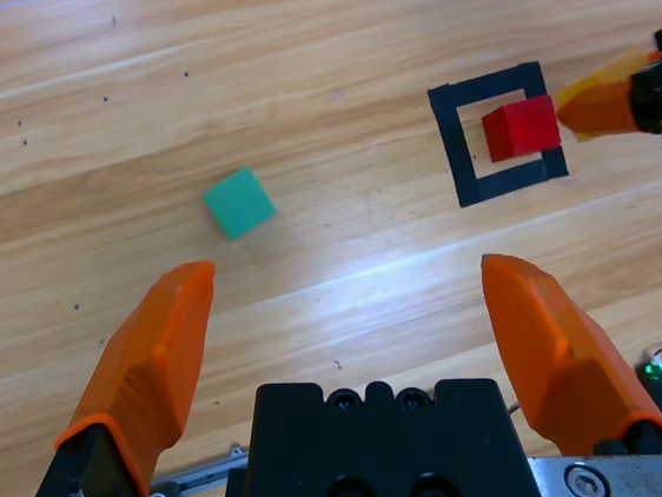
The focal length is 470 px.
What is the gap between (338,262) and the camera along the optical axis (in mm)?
384

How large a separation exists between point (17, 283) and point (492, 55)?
433mm

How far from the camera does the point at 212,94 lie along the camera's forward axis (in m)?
0.372

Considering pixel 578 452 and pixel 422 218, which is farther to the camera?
pixel 422 218

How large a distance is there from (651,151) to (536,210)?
11.9 centimetres

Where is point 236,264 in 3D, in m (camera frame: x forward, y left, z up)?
(0.375, 0.077, -0.013)

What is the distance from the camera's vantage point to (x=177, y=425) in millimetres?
106

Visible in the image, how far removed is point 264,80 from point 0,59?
0.208m

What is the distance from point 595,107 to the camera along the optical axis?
272 millimetres

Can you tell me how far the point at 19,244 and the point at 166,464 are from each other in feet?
0.696

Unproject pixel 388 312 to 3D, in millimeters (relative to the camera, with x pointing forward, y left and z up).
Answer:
(388, -47, -54)

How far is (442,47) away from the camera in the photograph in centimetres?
39.1

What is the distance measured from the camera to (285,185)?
0.379 m

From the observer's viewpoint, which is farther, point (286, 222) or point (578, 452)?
point (286, 222)

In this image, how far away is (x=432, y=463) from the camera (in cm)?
6.8

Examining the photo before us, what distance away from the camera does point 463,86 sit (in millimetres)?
393

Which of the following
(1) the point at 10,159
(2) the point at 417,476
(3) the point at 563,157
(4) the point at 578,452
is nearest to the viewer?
(2) the point at 417,476
